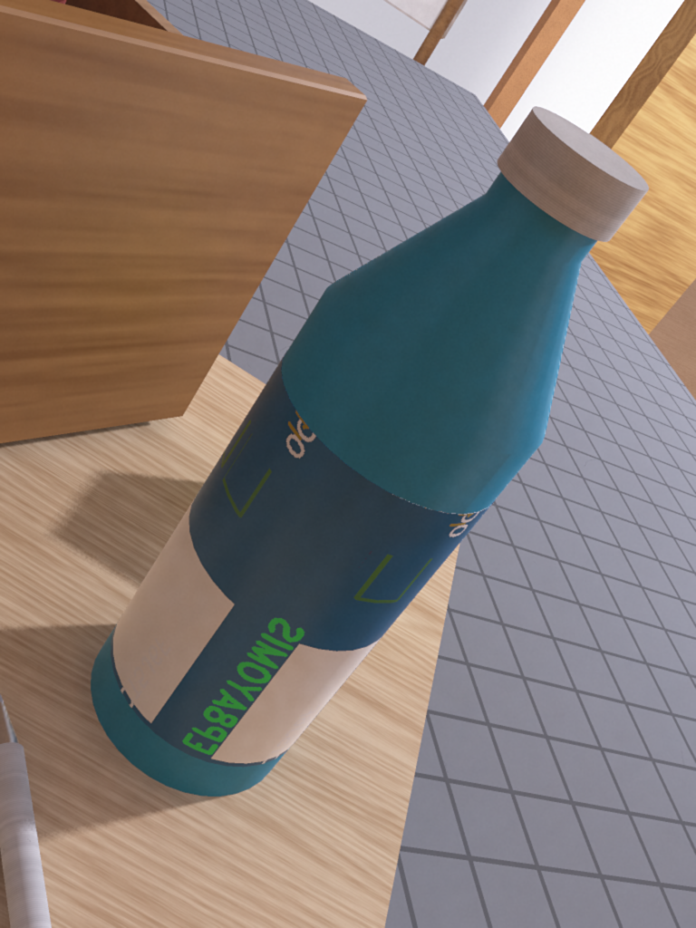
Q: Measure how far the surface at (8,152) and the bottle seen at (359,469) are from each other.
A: The distance separating the surface at (8,152) and the bottle seen at (359,469) is roughly 12.2 centimeters.
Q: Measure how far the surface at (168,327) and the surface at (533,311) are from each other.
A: The distance separating the surface at (168,327) and the surface at (533,311) is roughly 17.6 centimeters.
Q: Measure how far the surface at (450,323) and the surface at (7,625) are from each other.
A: The distance separating the surface at (450,323) and the surface at (7,625) is roughly 16.4 centimeters.
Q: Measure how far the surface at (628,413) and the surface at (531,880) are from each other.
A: The distance separating the surface at (628,413) and the surface at (531,880) is roughly 43.9 centimeters.
